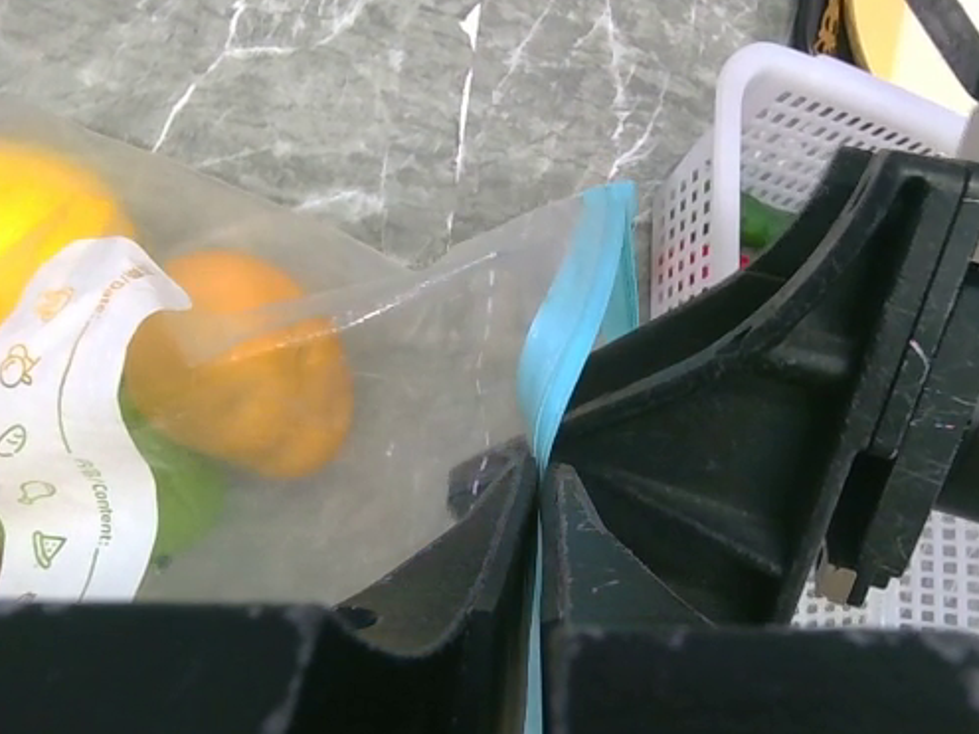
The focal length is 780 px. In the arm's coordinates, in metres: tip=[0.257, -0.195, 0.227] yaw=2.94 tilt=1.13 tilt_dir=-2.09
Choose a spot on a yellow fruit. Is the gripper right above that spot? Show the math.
Yellow fruit: pixel (18, 202)
Spot straight below the gripper: (279, 488)
Gap right in the image ≈ -0.100 m
Gap up in the image ≈ 0.093 m
Image right, in the arm's axes = (cos(yaw), sin(yaw)) = (cos(2.94), sin(2.94)) = (-0.980, 0.200)
Image up, in the arm's axes = (-sin(yaw), cos(yaw)) = (-0.200, -0.980)
Move = gap right · image right + gap up · image up = -0.100 · (-0.980, 0.200) + 0.093 · (-0.200, -0.980) = (0.079, -0.111) m
Goal = tip + move = (0.257, -0.195) + (0.079, -0.111) = (0.336, -0.306) m
Length of the move = √(0.079² + (-0.111)²) = 0.136 m
Lined up (within 0.02 m)? 0.136 ≥ 0.02, so no
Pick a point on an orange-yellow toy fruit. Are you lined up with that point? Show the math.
Orange-yellow toy fruit: pixel (266, 406)
Spot straight below the gripper: (279, 488)
Gap right in the image ≈ -0.010 m
Gap up in the image ≈ 0.034 m
Image right, in the arm's axes = (cos(yaw), sin(yaw)) = (cos(2.94), sin(2.94)) = (-0.980, 0.200)
Image up, in the arm's axes = (-sin(yaw), cos(yaw)) = (-0.200, -0.980)
Move = gap right · image right + gap up · image up = -0.010 · (-0.980, 0.200) + 0.034 · (-0.200, -0.980) = (0.003, -0.035) m
Goal = tip + move = (0.257, -0.195) + (0.003, -0.035) = (0.260, -0.230) m
Length of the move = √(0.003² + (-0.035)²) = 0.035 m
Lined up (within 0.02 m)? 0.035 ≥ 0.02, so no
